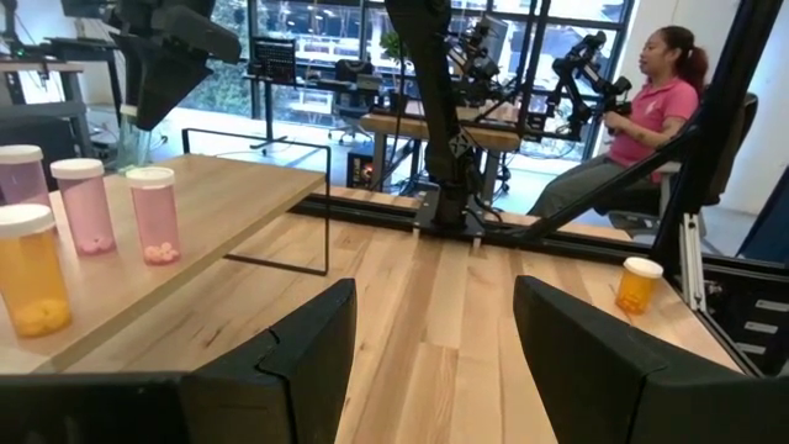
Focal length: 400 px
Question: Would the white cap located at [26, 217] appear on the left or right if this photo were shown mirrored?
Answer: right

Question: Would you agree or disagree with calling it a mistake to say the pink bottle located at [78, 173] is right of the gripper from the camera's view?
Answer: agree

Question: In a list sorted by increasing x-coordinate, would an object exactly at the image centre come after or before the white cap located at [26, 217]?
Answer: after

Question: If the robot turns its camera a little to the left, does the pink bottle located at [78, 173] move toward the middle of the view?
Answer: yes

